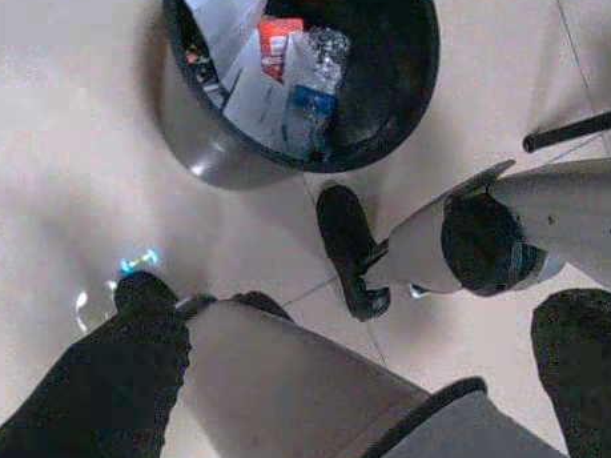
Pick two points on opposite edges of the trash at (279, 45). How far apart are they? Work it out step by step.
Physical span: about 7.2 cm
Edges: (278, 81), (281, 19)
Apparent span = sqrt((281 - 278)^2 + (81 - 19)^2) = 62 px
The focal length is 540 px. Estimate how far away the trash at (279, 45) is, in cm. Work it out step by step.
Depth = focal length * physical span / apparent span = 540 * 7.2 / 62 = 62.7 cm
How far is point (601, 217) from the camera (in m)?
0.31
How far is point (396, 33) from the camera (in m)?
0.55
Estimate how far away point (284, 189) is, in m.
0.70
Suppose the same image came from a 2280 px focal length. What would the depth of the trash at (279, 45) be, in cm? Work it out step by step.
Depth = focal length * physical span / apparent span = 2280 * 7.2 / 62 = 264.8 cm
